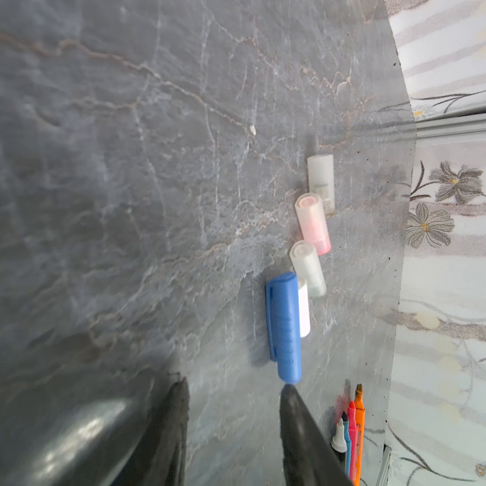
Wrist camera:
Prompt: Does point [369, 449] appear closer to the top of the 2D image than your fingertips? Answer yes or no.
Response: No.

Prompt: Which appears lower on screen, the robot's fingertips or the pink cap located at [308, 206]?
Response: The robot's fingertips are lower in the photo.

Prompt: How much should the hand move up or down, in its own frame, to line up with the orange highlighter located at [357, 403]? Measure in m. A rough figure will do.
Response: It's 0.21 metres down.

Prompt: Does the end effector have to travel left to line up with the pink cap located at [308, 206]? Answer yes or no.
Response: no

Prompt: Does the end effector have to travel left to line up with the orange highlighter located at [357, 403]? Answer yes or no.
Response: no

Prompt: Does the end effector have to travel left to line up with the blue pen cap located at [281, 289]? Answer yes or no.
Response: no

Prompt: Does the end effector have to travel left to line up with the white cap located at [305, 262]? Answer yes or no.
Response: no

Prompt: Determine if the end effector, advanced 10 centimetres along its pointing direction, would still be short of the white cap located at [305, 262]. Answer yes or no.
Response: no

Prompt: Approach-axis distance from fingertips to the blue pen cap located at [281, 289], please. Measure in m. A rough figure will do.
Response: That'd be 0.04 metres.

